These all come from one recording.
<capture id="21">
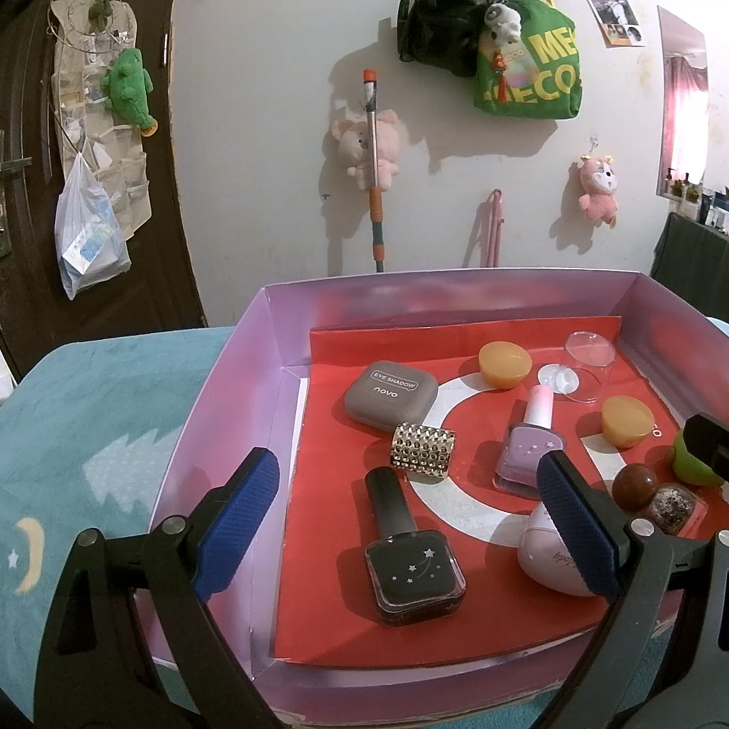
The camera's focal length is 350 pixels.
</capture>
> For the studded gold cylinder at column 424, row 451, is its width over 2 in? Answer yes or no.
No
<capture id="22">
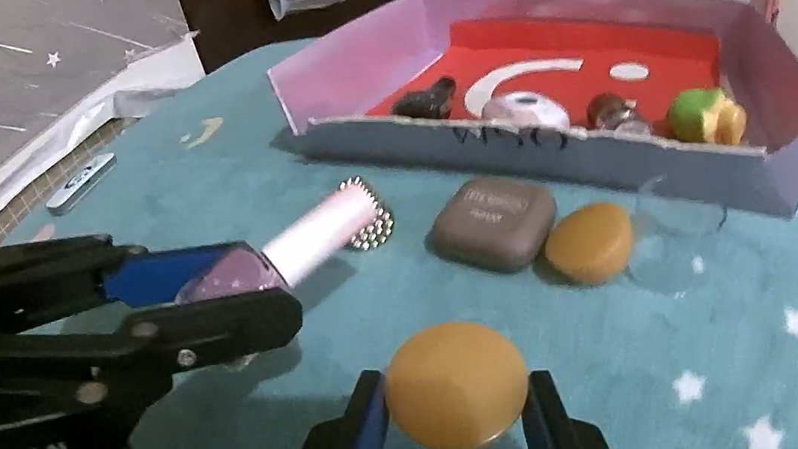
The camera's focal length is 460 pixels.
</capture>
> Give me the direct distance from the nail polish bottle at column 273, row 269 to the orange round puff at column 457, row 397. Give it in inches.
2.8 in
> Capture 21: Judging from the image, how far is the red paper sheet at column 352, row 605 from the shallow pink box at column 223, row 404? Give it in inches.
4.2 in
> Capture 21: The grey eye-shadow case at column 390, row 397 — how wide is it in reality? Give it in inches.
1.9 in
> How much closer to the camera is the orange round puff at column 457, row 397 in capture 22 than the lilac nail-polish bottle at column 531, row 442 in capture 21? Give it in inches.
2.2 in
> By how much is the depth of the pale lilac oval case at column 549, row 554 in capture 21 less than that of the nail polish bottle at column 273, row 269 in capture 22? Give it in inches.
1.1 in
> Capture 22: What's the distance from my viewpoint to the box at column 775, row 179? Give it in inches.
7.0 in
